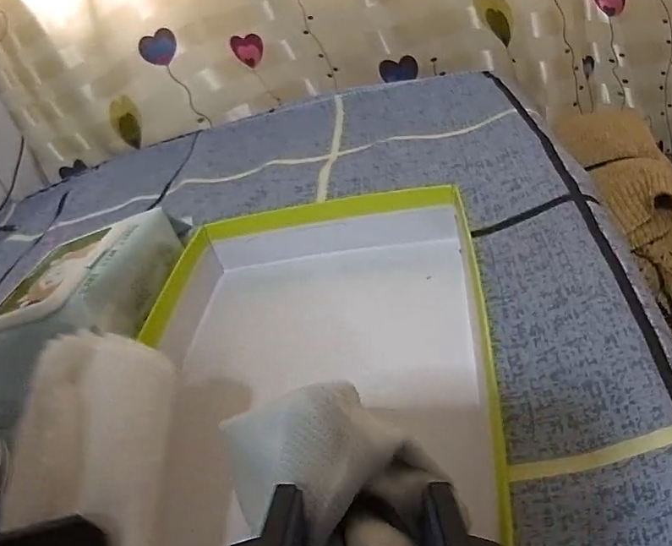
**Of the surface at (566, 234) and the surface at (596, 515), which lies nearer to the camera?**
surface at (596, 515)

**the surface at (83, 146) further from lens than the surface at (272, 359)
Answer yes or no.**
yes

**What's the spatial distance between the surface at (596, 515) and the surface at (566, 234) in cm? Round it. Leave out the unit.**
15

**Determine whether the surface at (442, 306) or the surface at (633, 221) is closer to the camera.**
surface at (442, 306)

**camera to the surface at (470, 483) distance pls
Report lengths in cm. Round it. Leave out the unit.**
16

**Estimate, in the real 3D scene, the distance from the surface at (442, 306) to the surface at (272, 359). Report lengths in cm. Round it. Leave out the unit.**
9

